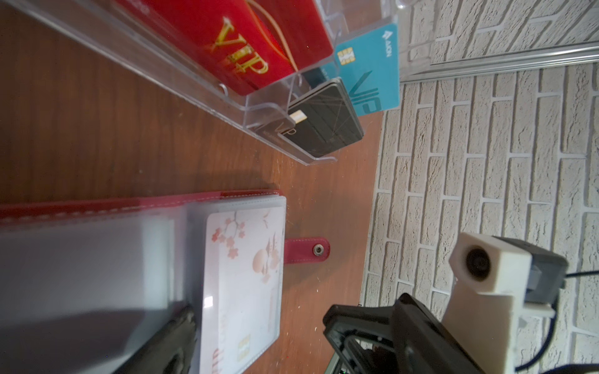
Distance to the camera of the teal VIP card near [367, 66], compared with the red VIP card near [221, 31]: farther.
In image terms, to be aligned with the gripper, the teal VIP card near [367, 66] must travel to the left.
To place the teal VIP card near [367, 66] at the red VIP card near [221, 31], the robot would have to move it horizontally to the left in the image.
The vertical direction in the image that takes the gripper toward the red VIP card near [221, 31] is up.
